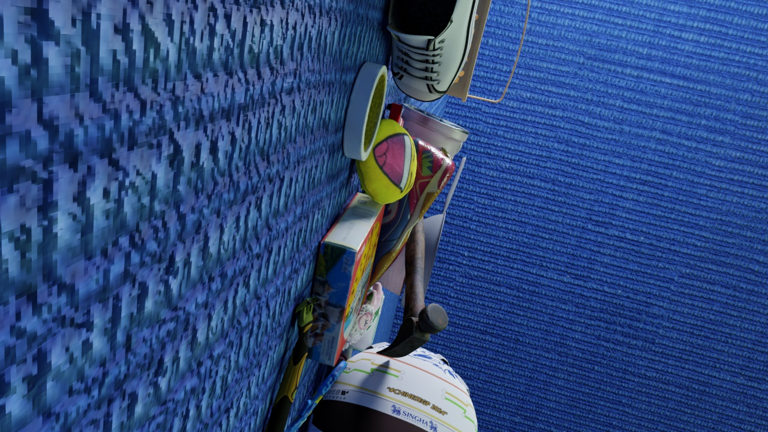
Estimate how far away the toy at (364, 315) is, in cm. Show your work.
Edge pixels: (379, 282), (354, 348)
True size ≈ 10.2 cm
Size in pixels = √((379 - 354)² + (348 - 282)²) = 71 px
Focal length ≈ 550 px
Depth = focal length · true size / size in pixels = 550 · 10.2 / 71 = 79.0 cm
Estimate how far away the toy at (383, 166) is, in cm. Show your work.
Edge pixels: (386, 118), (386, 204)
True size ≈ 9.6 cm
Size in pixels = 204 - 118 = 86 px
Depth = focal length · true size / size in pixels = 550 · 9.6 / 86 = 61.4 cm
